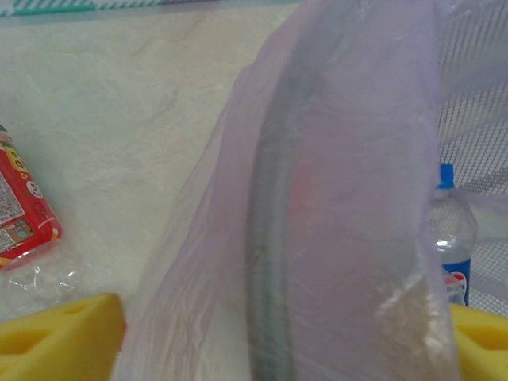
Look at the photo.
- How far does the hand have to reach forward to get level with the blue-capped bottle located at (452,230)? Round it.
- Close to 5 inches.
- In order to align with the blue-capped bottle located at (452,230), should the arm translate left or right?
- From what I can see, right.
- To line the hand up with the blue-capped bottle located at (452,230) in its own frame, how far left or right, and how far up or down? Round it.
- Move the gripper 6 inches right and 2 inches down.
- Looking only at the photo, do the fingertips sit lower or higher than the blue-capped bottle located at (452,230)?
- In the photo, the fingertips appear lower than the blue-capped bottle located at (452,230).
